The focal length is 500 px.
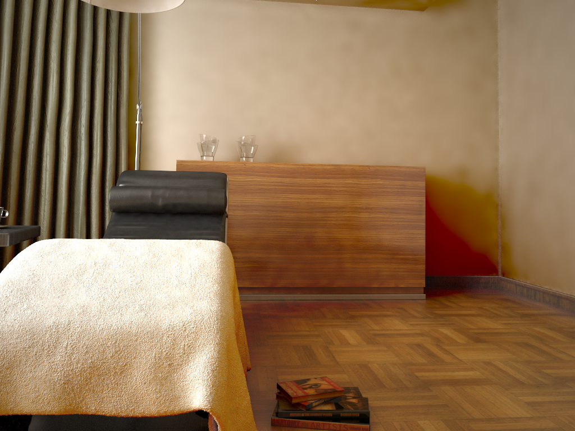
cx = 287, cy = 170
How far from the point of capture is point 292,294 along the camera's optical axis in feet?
10.6

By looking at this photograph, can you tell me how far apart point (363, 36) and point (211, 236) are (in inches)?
87.8

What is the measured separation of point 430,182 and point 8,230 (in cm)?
297

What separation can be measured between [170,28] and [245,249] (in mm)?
1743

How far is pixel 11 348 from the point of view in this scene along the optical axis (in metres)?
1.06

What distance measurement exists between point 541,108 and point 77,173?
312 centimetres

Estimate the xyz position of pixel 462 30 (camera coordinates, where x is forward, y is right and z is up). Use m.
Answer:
(3.96, 1.40, 1.12)

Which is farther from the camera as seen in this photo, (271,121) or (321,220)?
(271,121)

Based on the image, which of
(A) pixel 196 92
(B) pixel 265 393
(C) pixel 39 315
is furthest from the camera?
(A) pixel 196 92

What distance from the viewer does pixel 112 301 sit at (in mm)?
1188

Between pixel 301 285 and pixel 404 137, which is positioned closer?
pixel 301 285

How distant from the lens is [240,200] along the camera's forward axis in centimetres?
323

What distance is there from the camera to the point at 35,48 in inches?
117

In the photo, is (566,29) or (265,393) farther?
(566,29)

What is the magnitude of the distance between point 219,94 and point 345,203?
1.25 metres

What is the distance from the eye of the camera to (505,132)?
385 centimetres

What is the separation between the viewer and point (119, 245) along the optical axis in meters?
1.47

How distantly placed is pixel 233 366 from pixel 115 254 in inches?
19.3

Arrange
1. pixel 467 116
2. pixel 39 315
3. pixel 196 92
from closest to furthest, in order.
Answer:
pixel 39 315 < pixel 196 92 < pixel 467 116

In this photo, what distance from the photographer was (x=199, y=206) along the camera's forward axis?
2.45 meters

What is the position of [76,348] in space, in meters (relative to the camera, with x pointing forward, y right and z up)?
(1.08, -0.46, -0.39)

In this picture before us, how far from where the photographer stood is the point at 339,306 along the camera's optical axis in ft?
10.1

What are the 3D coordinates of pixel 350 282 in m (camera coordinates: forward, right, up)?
(3.28, 0.41, -0.74)
